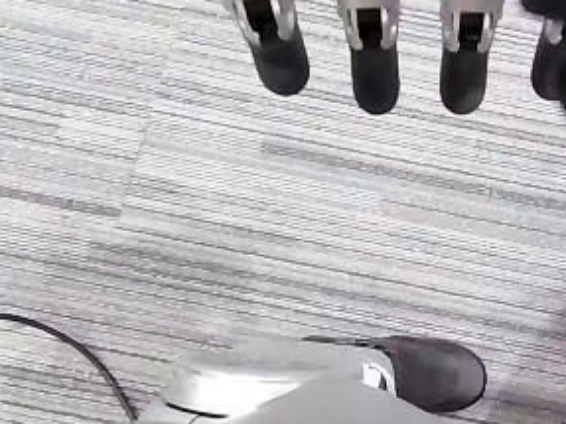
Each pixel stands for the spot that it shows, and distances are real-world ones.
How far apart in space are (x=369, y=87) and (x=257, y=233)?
0.405 metres

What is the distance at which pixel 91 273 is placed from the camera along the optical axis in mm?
619

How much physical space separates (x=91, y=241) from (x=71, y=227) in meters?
0.024

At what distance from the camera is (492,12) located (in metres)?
0.156

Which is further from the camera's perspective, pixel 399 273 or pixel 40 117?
pixel 40 117

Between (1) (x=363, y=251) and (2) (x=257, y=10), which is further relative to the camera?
(1) (x=363, y=251)

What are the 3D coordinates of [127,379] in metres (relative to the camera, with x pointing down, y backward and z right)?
(0.152, -0.584, -0.134)

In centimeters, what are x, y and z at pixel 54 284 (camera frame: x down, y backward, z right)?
(6.9, -62.4, -20.3)

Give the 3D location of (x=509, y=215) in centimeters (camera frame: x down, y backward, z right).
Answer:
(0.3, -54.5, 21.6)

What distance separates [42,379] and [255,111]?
0.313 m

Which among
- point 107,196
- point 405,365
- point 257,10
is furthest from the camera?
point 107,196

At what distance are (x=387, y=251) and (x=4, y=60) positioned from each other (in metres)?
0.430

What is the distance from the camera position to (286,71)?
186 mm

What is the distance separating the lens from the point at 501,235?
54.2 centimetres

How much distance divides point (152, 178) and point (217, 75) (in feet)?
0.398

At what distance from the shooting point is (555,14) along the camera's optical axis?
6.1cm

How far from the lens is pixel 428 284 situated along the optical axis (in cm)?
54.3

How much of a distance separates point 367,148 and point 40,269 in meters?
0.324

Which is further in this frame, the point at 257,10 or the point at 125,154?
the point at 125,154

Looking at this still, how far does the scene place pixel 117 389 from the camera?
58.2 centimetres

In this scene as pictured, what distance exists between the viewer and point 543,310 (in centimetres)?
51.3

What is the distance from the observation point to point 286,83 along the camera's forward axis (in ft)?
0.628

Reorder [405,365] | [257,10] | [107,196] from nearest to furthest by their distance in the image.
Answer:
1. [257,10]
2. [405,365]
3. [107,196]
